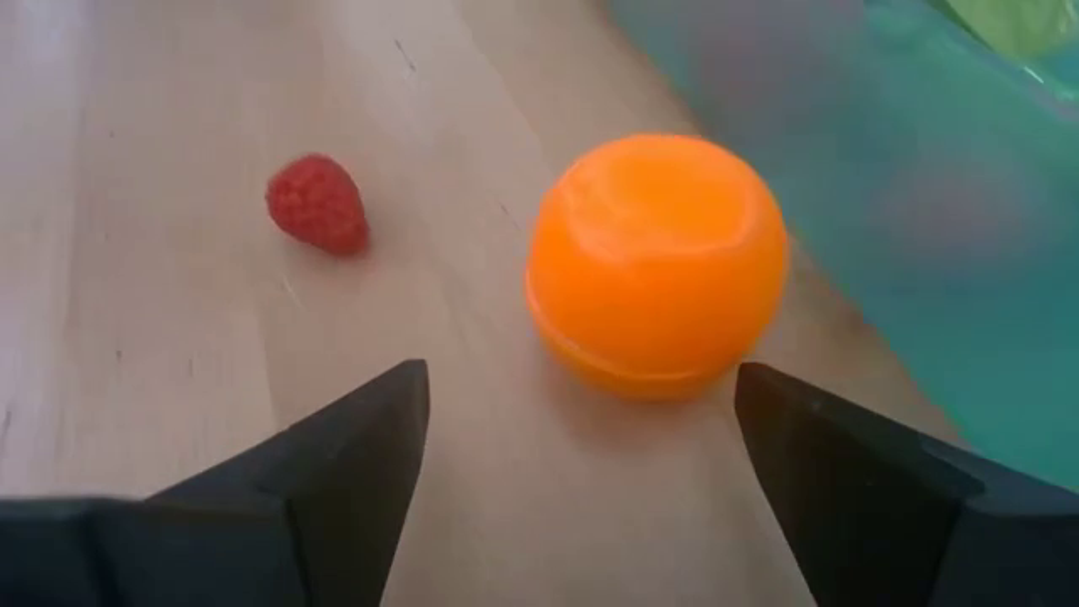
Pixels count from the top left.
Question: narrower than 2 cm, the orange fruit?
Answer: no

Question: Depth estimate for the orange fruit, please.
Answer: Roughly 9.7 cm.

